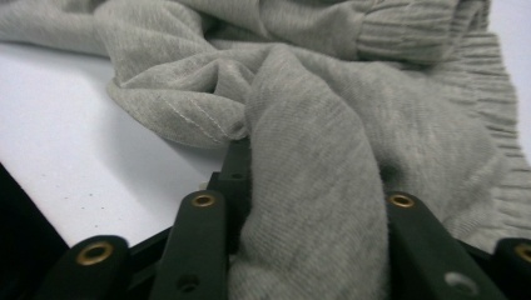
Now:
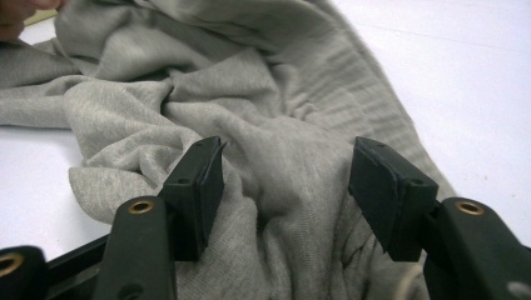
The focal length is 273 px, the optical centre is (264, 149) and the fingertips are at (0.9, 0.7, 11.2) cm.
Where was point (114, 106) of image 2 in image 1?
[159, 30]
